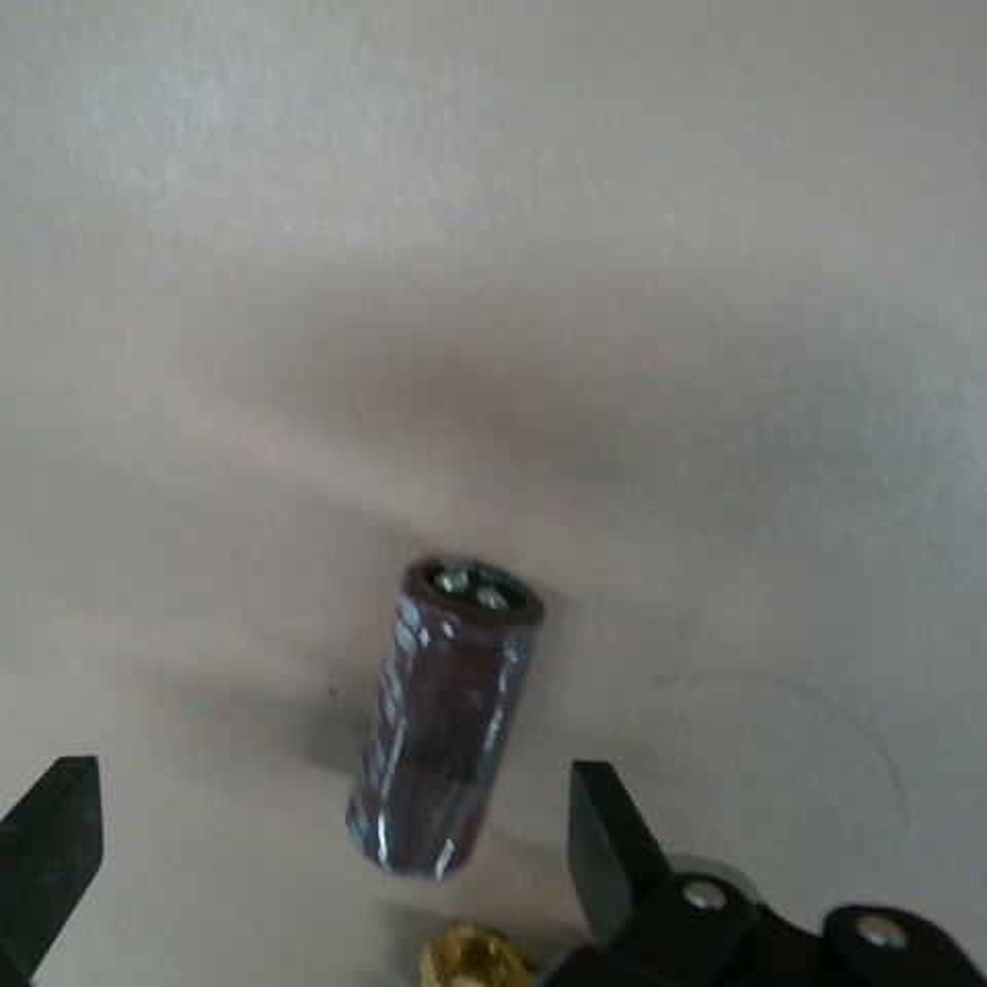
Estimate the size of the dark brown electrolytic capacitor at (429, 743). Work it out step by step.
True size ≈ 6.8 cm
Opposite edges: (392, 871), (482, 565)
Apparent size = √((482 - 392)² + (871 - 565)²) = 319 px
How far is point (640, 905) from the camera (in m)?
0.106
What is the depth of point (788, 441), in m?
0.161
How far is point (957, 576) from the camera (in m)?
0.164
